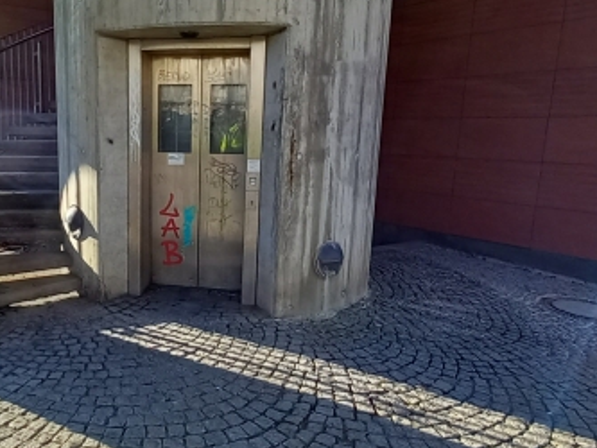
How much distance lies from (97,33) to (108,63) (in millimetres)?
286

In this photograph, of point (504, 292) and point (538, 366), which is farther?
point (504, 292)

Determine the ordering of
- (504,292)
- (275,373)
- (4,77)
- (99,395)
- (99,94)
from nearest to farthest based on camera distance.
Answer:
(99,395) < (275,373) < (99,94) < (504,292) < (4,77)

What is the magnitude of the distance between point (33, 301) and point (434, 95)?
21.7 ft

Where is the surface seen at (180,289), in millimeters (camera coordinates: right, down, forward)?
(-1326, 722, 5922)

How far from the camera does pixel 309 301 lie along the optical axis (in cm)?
550

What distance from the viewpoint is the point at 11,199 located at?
5986mm

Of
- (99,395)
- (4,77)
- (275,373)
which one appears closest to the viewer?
(99,395)

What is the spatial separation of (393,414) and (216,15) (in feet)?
11.3

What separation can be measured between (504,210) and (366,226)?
3064mm

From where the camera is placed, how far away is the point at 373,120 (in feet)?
19.0

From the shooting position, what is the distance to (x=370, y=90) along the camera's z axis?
5.62 metres

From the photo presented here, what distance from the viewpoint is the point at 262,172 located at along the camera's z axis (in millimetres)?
5311

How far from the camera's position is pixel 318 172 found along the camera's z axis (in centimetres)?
527

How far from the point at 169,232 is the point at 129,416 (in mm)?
2847

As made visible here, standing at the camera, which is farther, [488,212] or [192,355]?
[488,212]

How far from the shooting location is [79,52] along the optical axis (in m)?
4.97

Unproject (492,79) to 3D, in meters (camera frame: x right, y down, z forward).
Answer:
(2.50, -1.94, 8.27)

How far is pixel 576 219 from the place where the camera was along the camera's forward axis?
7.52 meters

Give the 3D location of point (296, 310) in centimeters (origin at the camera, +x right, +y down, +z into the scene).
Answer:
(-6, 85, 544)

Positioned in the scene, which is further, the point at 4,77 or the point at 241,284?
the point at 4,77

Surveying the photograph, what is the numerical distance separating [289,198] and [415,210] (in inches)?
186

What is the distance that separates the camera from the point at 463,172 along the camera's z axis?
875cm
